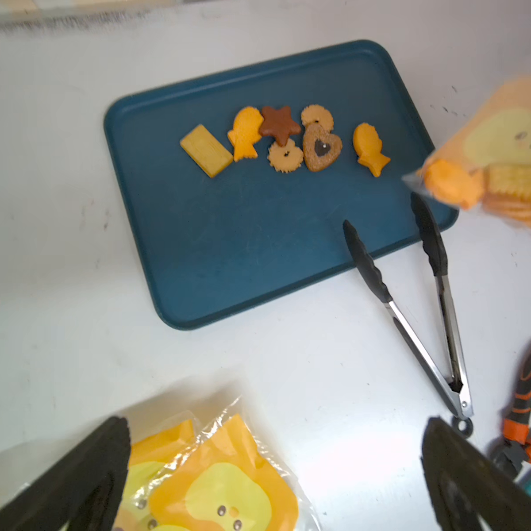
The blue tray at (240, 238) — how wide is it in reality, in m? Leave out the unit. 0.381
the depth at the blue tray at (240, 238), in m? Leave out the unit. 0.334
